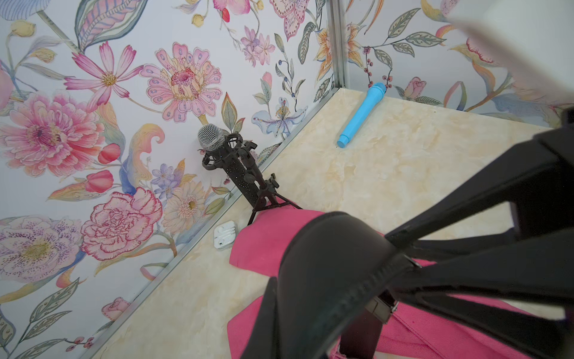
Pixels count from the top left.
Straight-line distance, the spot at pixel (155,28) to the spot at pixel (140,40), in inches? 1.2 inches.
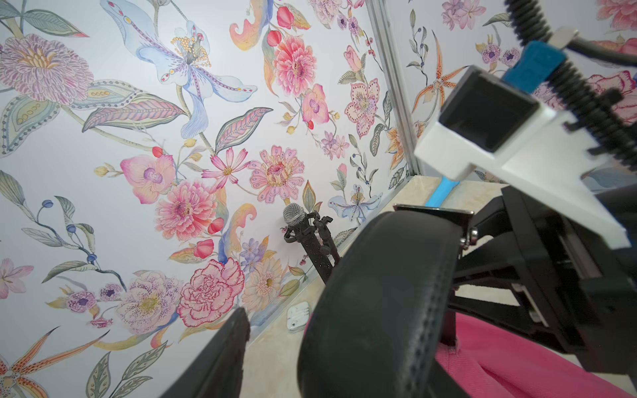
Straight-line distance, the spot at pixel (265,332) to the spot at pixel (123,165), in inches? 17.8 inches.
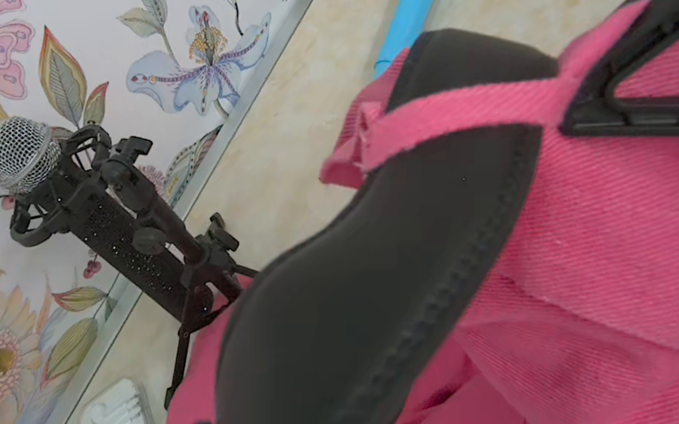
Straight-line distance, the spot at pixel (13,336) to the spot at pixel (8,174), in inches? 7.6 inches.
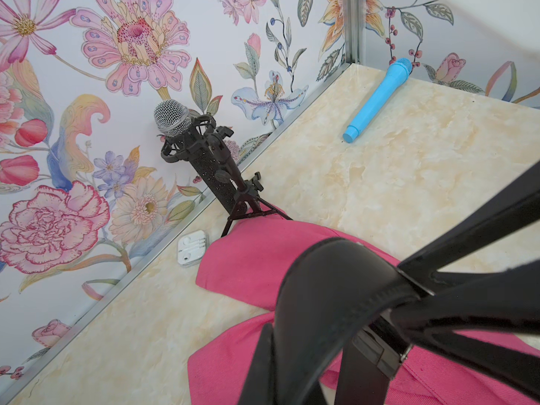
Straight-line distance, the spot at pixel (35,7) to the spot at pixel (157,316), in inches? 16.9 inches.
